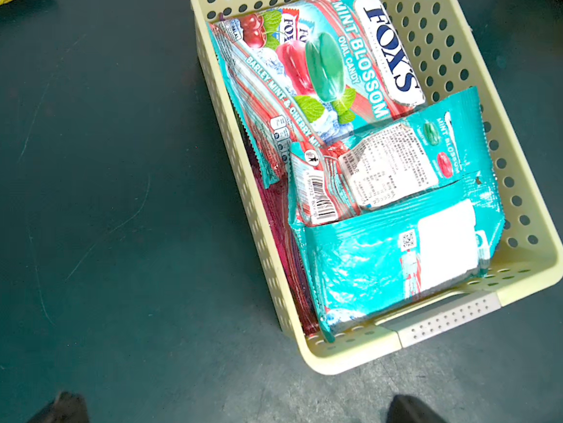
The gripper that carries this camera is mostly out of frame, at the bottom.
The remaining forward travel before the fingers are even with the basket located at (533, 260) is 0.150 m.
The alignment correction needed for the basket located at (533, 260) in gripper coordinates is 0.227 m to the right and 0.044 m down.
